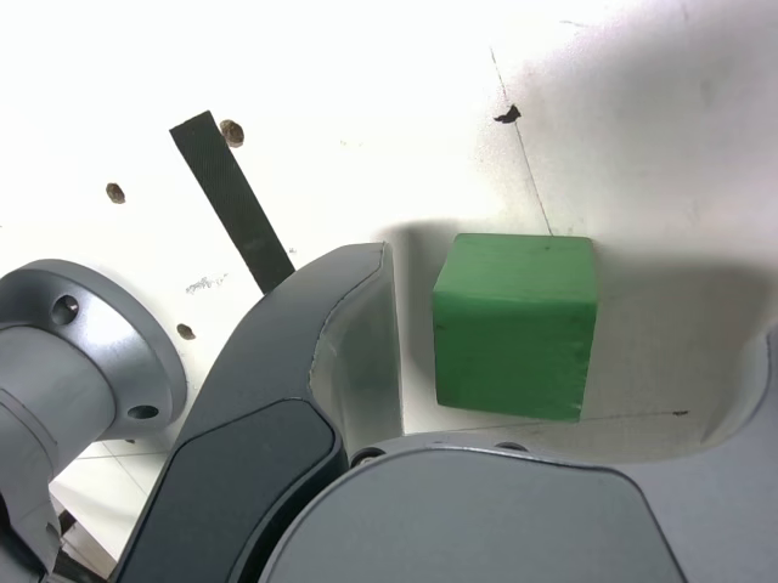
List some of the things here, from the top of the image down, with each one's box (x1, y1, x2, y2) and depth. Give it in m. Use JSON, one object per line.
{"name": "black tape strip", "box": [170, 112, 294, 294], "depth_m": 0.165}
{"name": "green cube", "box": [433, 234, 597, 420], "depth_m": 0.119}

